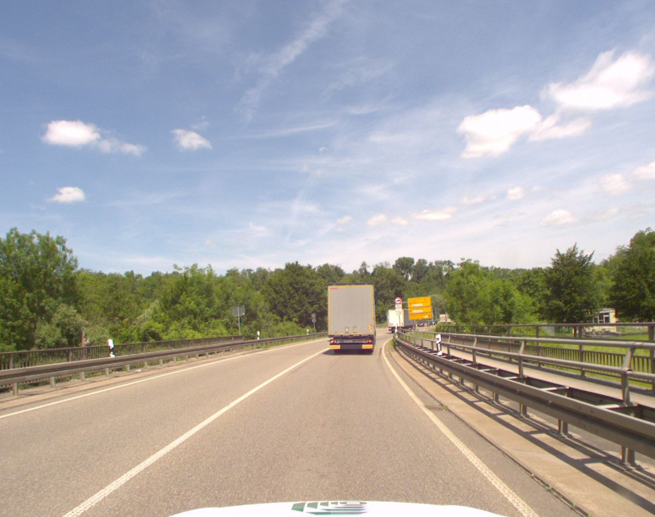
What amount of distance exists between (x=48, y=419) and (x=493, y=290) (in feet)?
86.4

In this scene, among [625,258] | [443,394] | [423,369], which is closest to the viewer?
[443,394]

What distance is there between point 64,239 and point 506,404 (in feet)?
169

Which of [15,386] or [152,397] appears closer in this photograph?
[152,397]

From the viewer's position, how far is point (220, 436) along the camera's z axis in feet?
20.9

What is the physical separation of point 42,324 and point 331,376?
45048 millimetres

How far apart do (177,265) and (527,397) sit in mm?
42077

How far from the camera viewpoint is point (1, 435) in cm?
651

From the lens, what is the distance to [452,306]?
115ft

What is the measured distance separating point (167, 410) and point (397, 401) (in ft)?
14.9

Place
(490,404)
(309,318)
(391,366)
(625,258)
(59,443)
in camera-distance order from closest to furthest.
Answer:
1. (59,443)
2. (490,404)
3. (391,366)
4. (309,318)
5. (625,258)

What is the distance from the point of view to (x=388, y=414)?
7.89m

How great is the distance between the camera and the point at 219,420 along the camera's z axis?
7523mm

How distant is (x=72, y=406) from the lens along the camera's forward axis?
9007 millimetres

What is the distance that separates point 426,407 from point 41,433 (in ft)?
21.0

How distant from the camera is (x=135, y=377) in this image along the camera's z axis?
14.1m

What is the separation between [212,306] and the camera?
35.1m

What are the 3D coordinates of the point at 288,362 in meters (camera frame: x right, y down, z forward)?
(-1.75, 4.61, 20.37)

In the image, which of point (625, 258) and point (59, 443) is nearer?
point (59, 443)

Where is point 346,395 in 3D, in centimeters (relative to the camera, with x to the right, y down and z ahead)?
(43, 304, 1013)

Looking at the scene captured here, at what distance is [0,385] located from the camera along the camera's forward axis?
9412 mm

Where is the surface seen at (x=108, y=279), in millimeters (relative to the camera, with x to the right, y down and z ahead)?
(-33476, 3227, 70779)

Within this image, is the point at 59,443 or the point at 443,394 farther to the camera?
the point at 443,394
